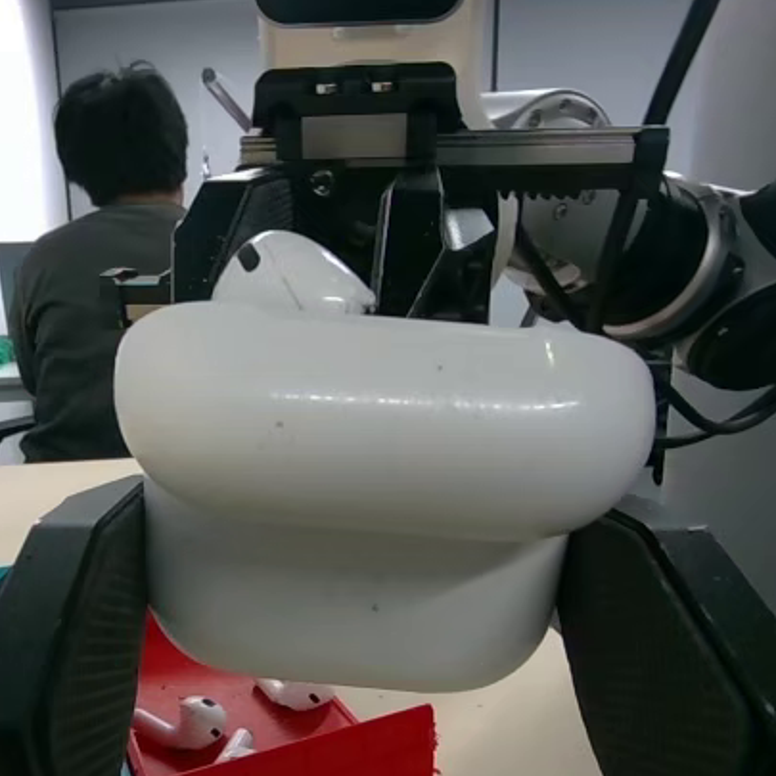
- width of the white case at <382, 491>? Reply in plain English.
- 47 millimeters, roughly.
